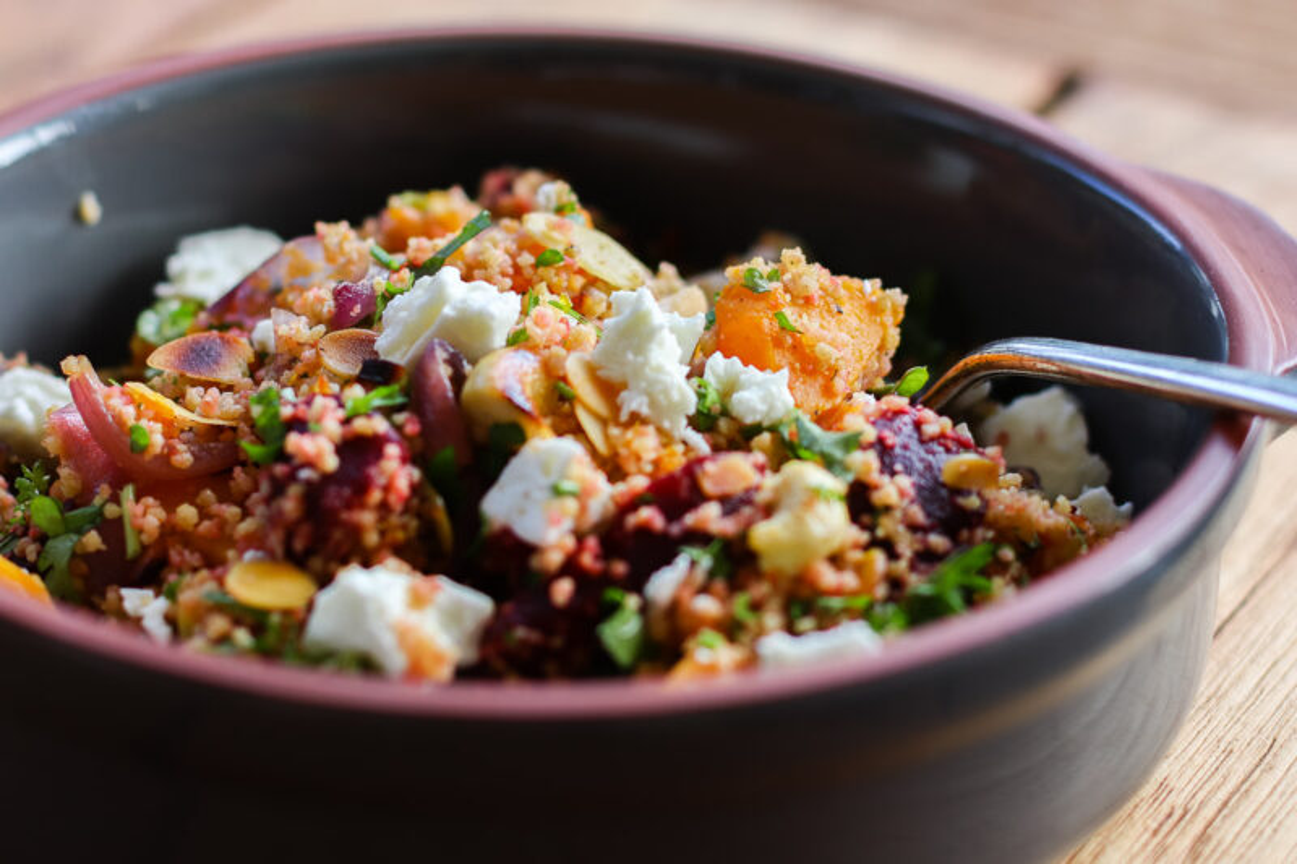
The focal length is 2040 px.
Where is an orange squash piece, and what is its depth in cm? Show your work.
Pixel: (809, 326)
Endpoints: (717, 299), (894, 352)
Apparent size = √((894 − 717)² + (352 − 299)²) = 185 px
Real size ≈ 3.5 cm
Depth = focal length × real size ÷ apparent size = 2040 × 3.5 ÷ 185 = 38.6 cm
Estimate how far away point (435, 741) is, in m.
0.276
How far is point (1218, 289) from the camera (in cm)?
37.1
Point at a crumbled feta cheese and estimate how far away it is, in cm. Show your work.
Pixel: (401, 620)
Endpoints: (312, 610), (483, 629)
Apparent size = √((483 − 312)² + (629 − 610)²) = 172 px
Real size ≈ 2.7 cm
Depth = focal length × real size ÷ apparent size = 2040 × 2.7 ÷ 172 = 32.0 cm
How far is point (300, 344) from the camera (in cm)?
38.0
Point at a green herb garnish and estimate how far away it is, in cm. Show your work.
Pixel: (950, 585)
Endpoints: (908, 616), (994, 551)
Apparent size = √((994 − 908)² + (616 − 551)²) = 108 px
Real size ≈ 1.8 cm
Depth = focal length × real size ÷ apparent size = 2040 × 1.8 ÷ 108 = 34.0 cm
